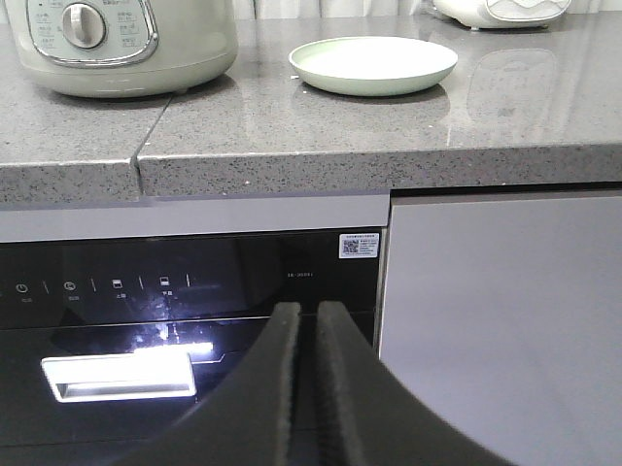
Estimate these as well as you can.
Taking depth into account, the spot at pixel (182, 73) and the spot at pixel (342, 94) are 17.4 cm apart.
In camera coordinates, the spot at pixel (347, 160) has a depth of 41.7 cm.
Straight-line distance, the spot at pixel (465, 197) to the spot at pixel (116, 399): 47.7 cm.
From the spot at pixel (422, 133) to the spot at pixel (553, 125) it is 12.4 cm.
